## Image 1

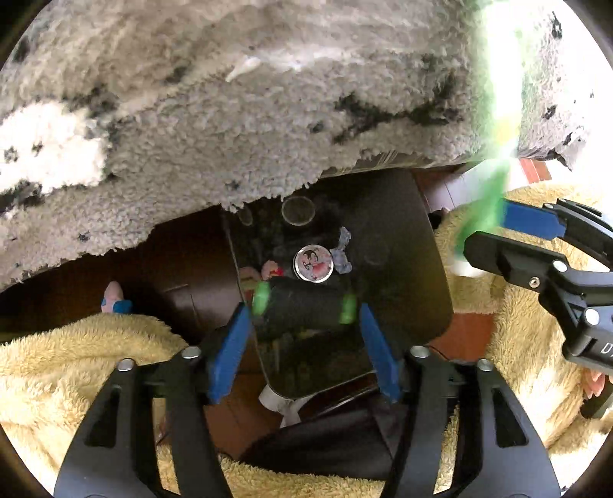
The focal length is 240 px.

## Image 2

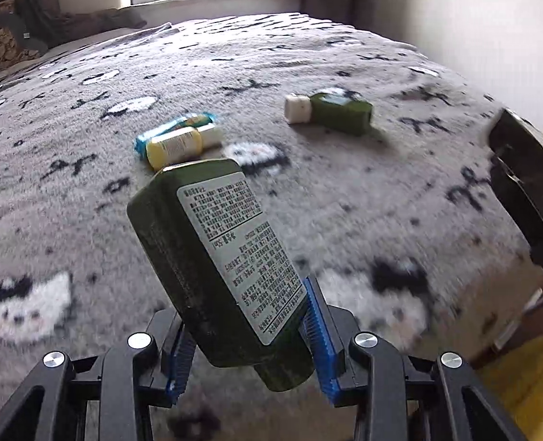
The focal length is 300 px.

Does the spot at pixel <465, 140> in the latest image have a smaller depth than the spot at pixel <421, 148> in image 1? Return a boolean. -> false
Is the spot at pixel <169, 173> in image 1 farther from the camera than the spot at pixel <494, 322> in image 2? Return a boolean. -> false
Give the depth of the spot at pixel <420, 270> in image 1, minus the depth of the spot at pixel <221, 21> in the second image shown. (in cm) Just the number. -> -83.8
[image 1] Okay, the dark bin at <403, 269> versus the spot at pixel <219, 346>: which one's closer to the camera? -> spot at pixel <219, 346>
